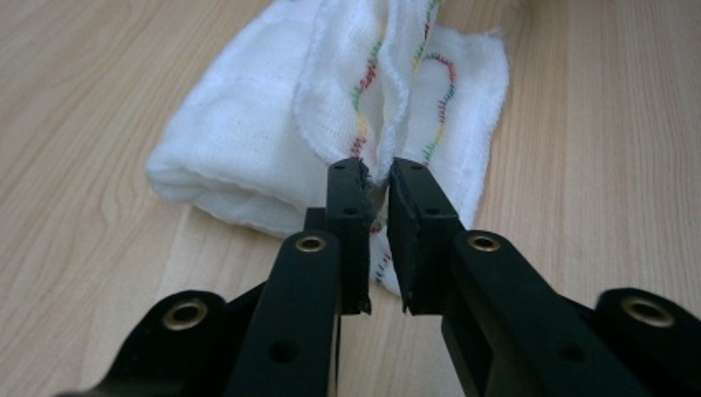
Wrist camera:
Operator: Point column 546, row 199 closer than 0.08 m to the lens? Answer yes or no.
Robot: no
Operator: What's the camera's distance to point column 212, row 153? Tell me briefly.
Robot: The distance from the camera to point column 212, row 153 is 0.134 m.
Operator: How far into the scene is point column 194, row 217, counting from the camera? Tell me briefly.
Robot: The z-distance from the camera to point column 194, row 217 is 0.160 m.
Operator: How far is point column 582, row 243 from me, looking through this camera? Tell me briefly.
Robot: Along the camera's viewing axis, point column 582, row 243 is 0.152 m out.
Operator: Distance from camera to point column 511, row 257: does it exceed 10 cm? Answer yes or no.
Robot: no
